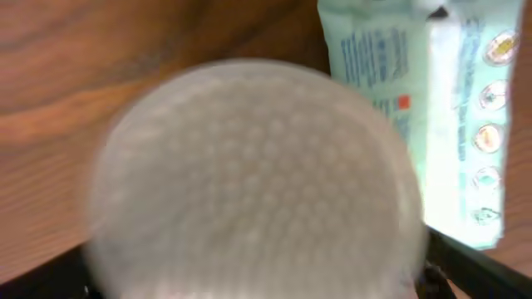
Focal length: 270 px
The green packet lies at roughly 11.0 centimetres from the camera.
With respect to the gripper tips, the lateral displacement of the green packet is 6.7 centimetres to the right.
